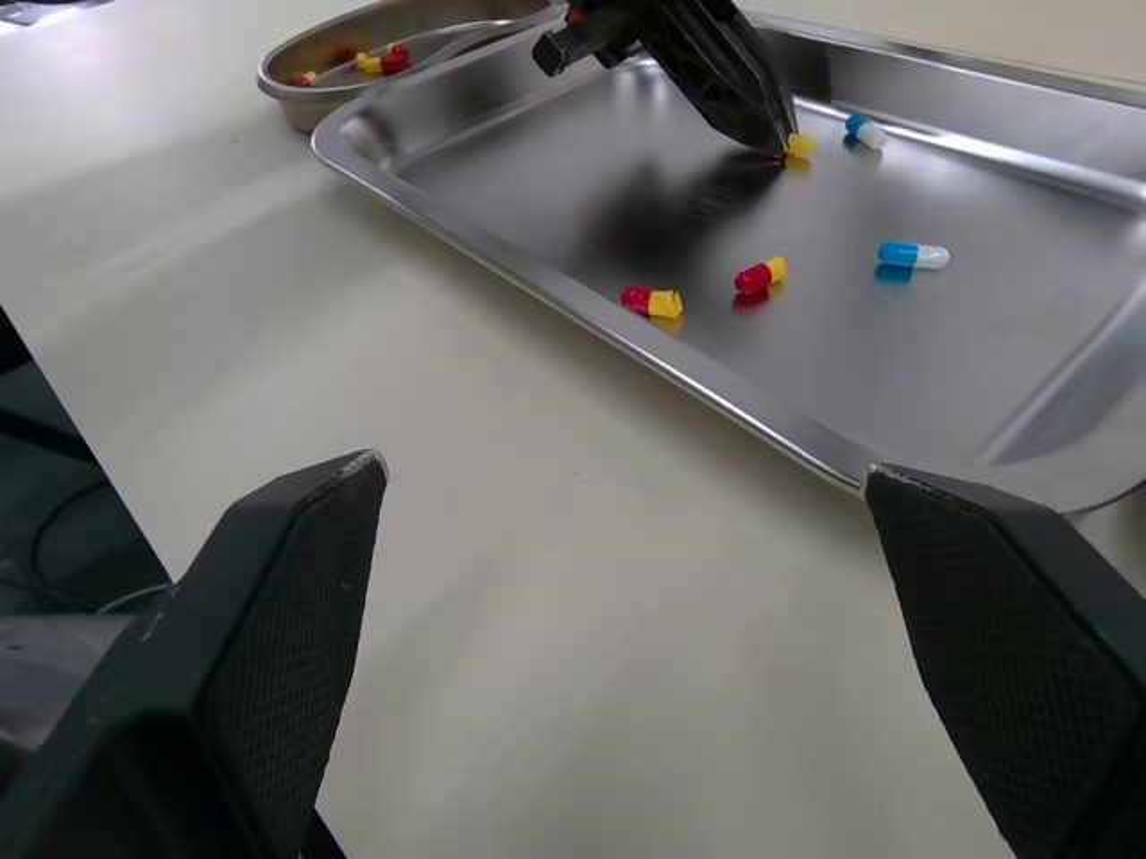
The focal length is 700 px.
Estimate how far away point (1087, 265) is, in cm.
21.4
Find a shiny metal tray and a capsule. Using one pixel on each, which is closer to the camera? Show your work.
Shiny metal tray: pixel (992, 367), depth ≈ 18.9 cm
Capsule: pixel (908, 255), depth ≈ 21.8 cm
Comparison: 18.9 < 21.8
Answer: shiny metal tray
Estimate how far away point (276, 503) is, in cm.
7.4
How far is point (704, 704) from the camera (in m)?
0.14
